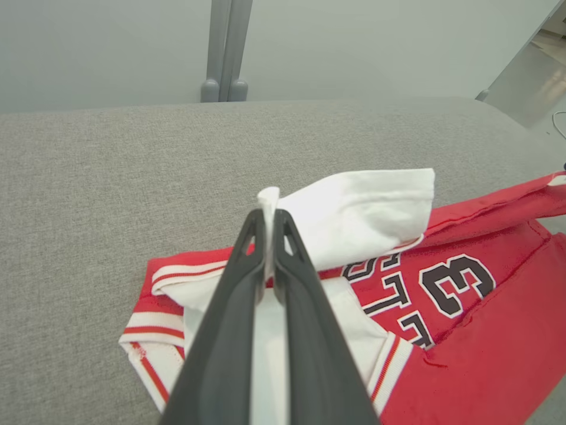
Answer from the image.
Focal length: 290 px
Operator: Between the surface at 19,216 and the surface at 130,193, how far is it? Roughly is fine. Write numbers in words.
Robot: eight centimetres
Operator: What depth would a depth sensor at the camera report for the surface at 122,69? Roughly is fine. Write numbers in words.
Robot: fifty centimetres
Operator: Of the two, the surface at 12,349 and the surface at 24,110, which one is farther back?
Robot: the surface at 24,110
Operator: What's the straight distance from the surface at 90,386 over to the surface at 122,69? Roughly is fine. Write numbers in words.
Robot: fifty-five centimetres
